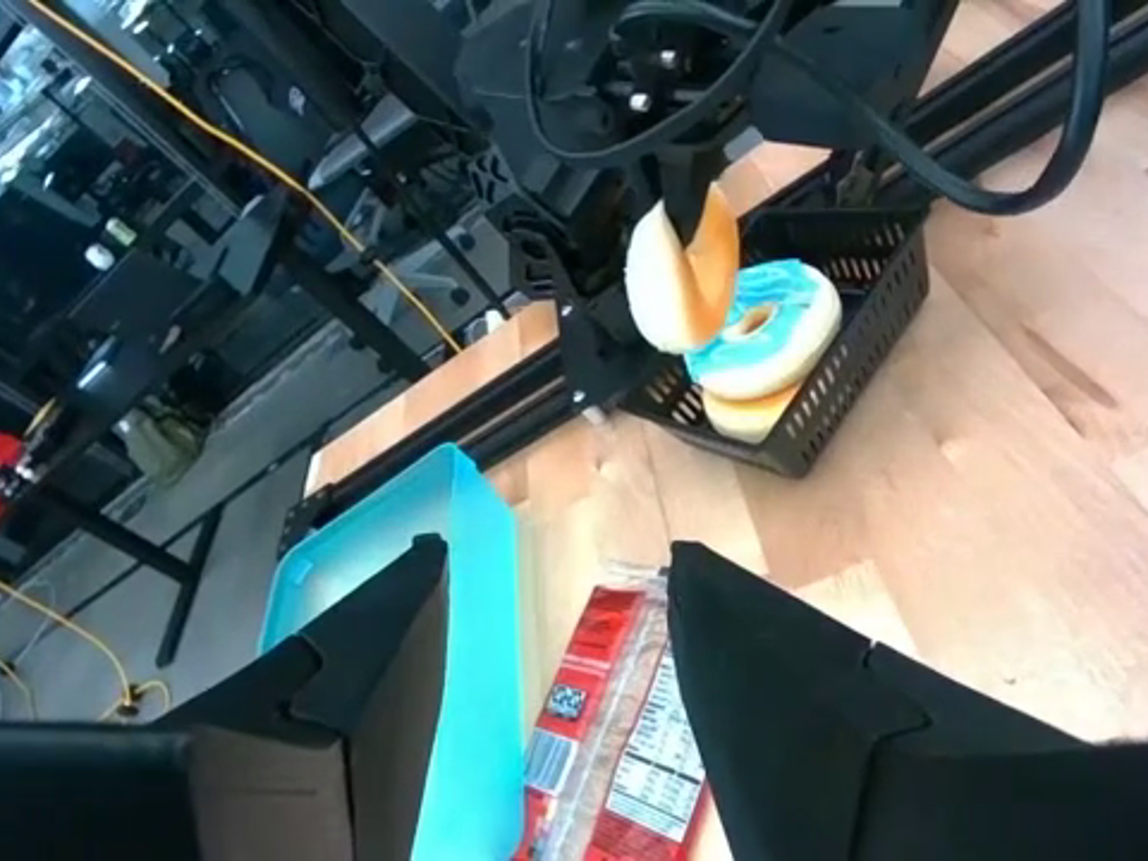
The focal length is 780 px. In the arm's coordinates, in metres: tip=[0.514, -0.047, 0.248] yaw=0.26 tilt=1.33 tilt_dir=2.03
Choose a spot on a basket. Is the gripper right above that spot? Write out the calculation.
Basket: pixel (835, 381)
Where the gripper would land: below the picture
Error right in the picture ≈ 0.047 m
Error up in the picture ≈ 0.242 m
Picture right, in the arm's axes = (cos(yaw), sin(yaw)) = (cos(0.26), sin(0.26)) = (0.966, 0.257)
Picture up, in the arm's axes = (-sin(yaw), cos(yaw)) = (-0.257, 0.966)
Move = error right * picture right + error up * picture up = 0.047 * (0.966, 0.257) + 0.242 * (-0.257, 0.966) = (-0.017, 0.246) m
Target = tip + move = (0.514, -0.047) + (-0.017, 0.246) = (0.497, 0.199) m
Length of the move = sqrt((-0.017)^2 + 0.246^2) = 0.247 m
Lined up (within 0.02 m)? 0.247 >= 0.02, so no
